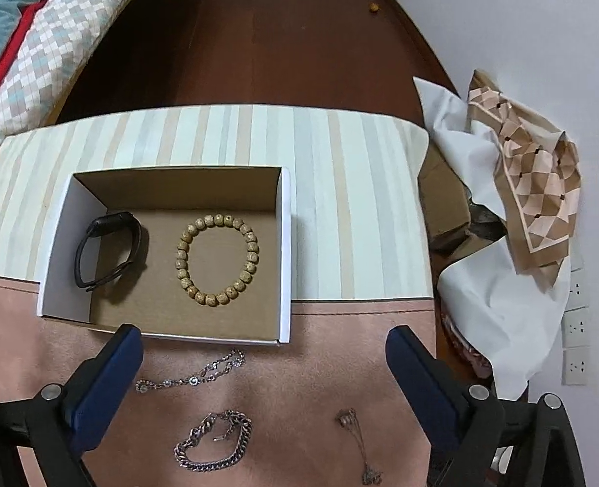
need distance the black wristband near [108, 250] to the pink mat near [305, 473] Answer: Approx. 269 mm
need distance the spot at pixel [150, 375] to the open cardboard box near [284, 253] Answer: Approx. 158 mm
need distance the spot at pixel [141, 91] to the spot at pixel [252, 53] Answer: Approx. 438 mm
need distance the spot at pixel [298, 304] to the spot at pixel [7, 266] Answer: Approx. 328 mm
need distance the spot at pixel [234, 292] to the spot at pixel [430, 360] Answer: Approx. 181 mm
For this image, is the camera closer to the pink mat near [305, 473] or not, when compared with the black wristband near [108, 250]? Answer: Yep
